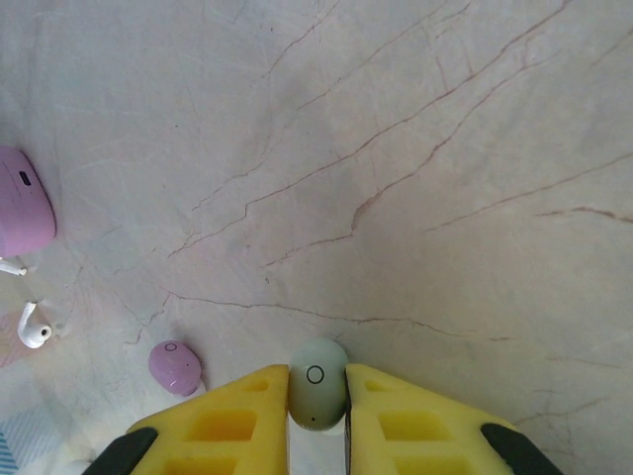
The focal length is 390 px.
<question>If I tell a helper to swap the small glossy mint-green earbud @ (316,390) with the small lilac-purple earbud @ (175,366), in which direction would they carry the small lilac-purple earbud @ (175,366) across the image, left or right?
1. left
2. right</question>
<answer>2. right</answer>
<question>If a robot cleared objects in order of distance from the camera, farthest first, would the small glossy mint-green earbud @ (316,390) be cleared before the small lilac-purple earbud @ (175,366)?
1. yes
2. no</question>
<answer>2. no</answer>
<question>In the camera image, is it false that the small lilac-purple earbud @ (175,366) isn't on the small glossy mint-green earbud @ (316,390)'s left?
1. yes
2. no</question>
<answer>1. yes</answer>
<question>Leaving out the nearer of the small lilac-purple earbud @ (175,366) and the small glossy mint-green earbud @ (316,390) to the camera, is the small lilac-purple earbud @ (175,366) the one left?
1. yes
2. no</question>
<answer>1. yes</answer>
